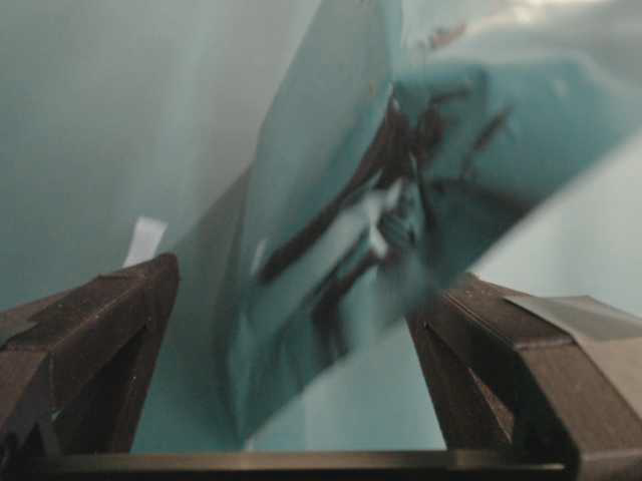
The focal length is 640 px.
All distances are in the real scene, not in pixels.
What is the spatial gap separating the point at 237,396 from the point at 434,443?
5.4 centimetres

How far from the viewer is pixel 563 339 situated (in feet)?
0.277

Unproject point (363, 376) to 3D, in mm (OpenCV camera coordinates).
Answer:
(14, 37, 167)

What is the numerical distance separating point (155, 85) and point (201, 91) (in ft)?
0.044

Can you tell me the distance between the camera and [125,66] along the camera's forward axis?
191 millimetres

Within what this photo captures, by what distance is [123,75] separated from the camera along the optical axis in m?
0.189

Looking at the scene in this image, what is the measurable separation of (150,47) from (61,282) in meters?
0.083

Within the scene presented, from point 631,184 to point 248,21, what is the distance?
0.142 meters

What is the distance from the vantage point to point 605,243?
8.02 inches

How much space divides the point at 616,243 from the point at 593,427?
6.00 inches

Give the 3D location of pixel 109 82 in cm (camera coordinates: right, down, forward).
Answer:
(-5.9, -4.5, 18.7)

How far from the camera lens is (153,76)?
192 mm

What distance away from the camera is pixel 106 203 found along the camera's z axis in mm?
167

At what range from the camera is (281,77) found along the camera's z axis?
204mm

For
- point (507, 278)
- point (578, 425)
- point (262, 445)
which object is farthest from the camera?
point (507, 278)

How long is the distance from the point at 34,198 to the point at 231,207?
0.050 m

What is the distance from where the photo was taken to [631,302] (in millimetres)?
194

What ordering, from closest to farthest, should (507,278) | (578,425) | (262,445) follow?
(578,425)
(262,445)
(507,278)

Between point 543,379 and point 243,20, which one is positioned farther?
point 243,20

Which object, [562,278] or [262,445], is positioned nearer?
[262,445]

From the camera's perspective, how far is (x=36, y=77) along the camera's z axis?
181mm

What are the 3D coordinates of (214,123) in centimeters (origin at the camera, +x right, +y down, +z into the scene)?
(-2.8, -3.3, 18.9)
